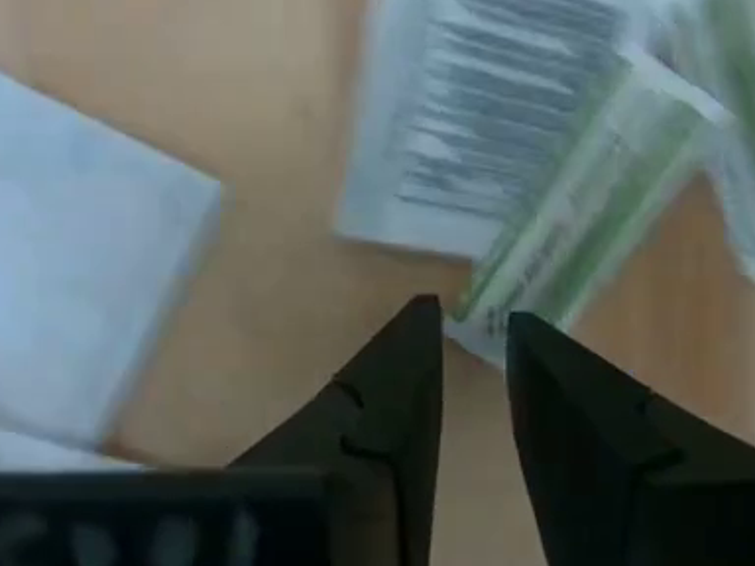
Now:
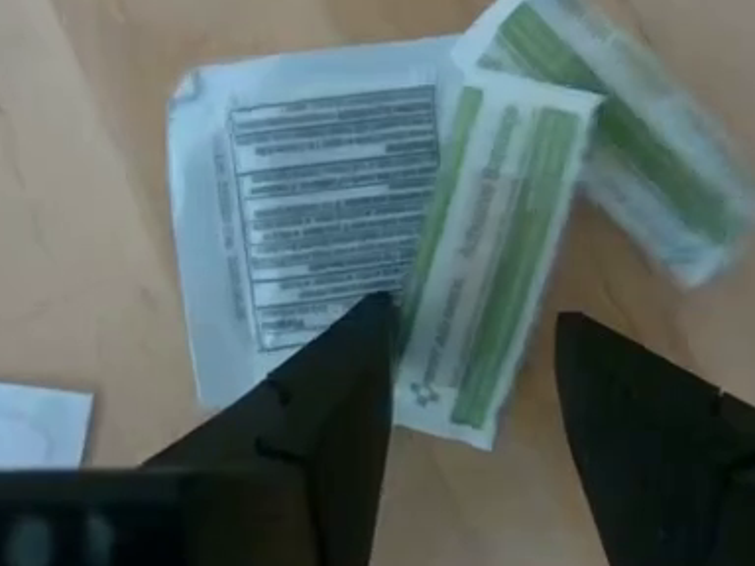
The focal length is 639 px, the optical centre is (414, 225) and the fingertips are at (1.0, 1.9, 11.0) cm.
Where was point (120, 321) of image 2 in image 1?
[275, 122]
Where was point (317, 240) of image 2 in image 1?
[487, 109]
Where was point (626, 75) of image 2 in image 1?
out of view
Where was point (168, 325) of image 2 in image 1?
[318, 140]
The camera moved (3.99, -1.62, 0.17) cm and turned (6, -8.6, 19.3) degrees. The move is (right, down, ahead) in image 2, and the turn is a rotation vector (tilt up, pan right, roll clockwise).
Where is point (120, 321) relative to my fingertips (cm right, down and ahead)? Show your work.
In image 1: (275, 122)
Lens distortion: small
Without the rotation = (275, 122) rotated by (-6, 8.6, -19.3) degrees = (358, 224)
Disparity in x = 358 − 120 = 238 px
Pixels from centre = 358 − 414 = -56 px
Depth = (focal length × move right − pixels from centre × move ahead) ÷ disparity = (639 × 3.99 − (-56) × 0.17) ÷ 238 = (2549.61 − (-9.52)) ÷ 238 = 2559.13 ÷ 238 = 10.8 cm
Right of the camera = (x − centre x) × depth ÷ focal length = (120 − 414) × 10.8 ÷ 639 = -5.0 cm
Down from the camera = (y − centre y) × depth ÷ focal length = (321 − 225) × 10.8 ÷ 639 = 1.6 cm
From the fingertips = (right, down, depth) − fingertips = (-5.0, 1.6, 10.8) − (1.0, 1.9, 11.0) = (-6.0, -0.3, -0.2) cm
Between the fingers? no
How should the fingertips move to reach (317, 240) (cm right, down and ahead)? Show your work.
In image 1: (487, 109)
Lens distortion: small
Without the rotation = (487, 109) rotated by (-6, 8.6, -19.3) degrees = (551, 140)
Disparity in x = 551 − 317 = 234 px
Pixels from centre = 551 − 414 = 137 px
Depth = (focal length × move right − pixels from centre × move ahead) ÷ disparity = (639 × 3.99 − 137 × 0.17) ÷ 234 = (2549.61 − 23.29) ÷ 234 = 2526.32 ÷ 234 = 10.8 cm
Right of the camera = (x − centre x) × depth ÷ focal length = (317 − 414) × 10.8 ÷ 639 = -1.6 cm
Down from the camera = (y − centre y) × depth ÷ focal length = (240 − 225) × 10.8 ÷ 639 = 0.3 cm
From the fingertips = (right, down, depth) − fingertips = (-1.6, 0.3, 10.8) − (1.0, 1.9, 11.0) = (-2.6, -1.6, -0.2) cm
Between the fingers? maybe
